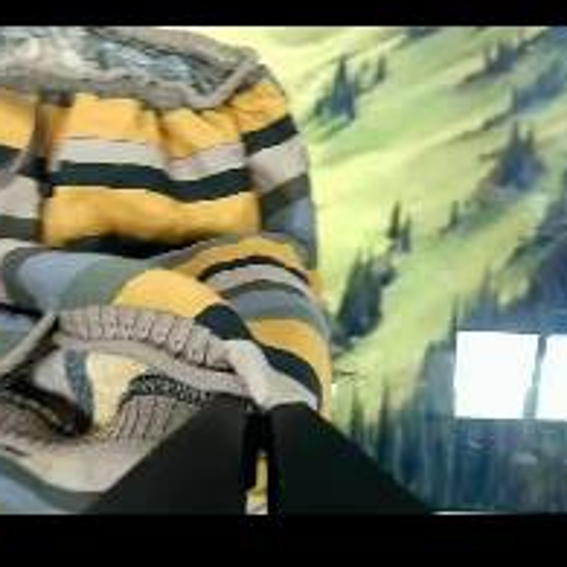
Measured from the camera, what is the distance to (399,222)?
1.431ft

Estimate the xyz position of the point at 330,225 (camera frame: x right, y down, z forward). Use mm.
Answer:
(29, -37, 428)

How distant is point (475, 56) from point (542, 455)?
0.870 feet

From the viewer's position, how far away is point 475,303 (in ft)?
1.456

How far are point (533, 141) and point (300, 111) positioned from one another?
6.11 inches

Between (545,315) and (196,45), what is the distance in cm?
28.0

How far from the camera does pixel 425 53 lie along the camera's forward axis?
1.454 ft

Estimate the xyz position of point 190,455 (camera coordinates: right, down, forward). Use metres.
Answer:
(-0.016, 0.030, 0.116)

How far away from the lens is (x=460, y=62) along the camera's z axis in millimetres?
447

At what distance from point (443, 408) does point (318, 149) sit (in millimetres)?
186

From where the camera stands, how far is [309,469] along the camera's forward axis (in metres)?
0.111

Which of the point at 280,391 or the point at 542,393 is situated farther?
the point at 542,393

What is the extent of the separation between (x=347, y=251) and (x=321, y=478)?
328 mm

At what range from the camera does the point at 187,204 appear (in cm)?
38.0

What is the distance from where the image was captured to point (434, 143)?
1.450 feet

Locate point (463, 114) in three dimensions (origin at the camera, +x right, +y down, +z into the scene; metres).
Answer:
(0.116, -0.109, 0.446)

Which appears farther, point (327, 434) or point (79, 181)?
point (79, 181)

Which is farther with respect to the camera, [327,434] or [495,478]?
[495,478]

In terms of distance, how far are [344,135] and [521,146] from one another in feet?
0.389

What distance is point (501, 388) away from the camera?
17.56 inches

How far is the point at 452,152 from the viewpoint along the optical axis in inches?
17.47
